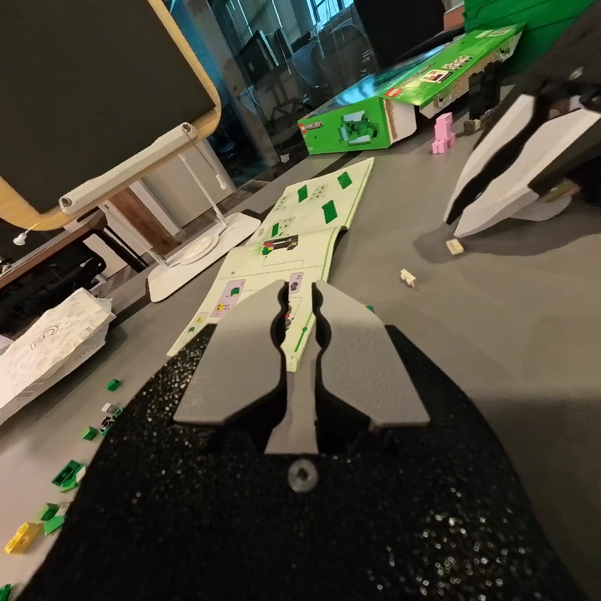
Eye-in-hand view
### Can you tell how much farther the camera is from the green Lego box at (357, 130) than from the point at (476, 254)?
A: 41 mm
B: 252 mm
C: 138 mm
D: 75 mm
B

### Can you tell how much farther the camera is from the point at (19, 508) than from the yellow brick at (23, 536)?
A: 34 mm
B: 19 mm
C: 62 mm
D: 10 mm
A

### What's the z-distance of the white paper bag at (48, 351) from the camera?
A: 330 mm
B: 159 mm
A

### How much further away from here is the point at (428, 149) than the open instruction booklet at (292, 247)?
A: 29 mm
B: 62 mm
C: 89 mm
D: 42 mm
B

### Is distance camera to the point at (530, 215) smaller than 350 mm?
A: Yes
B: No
A

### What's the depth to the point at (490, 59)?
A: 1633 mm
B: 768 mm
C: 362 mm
C

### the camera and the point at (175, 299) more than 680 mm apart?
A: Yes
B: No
B

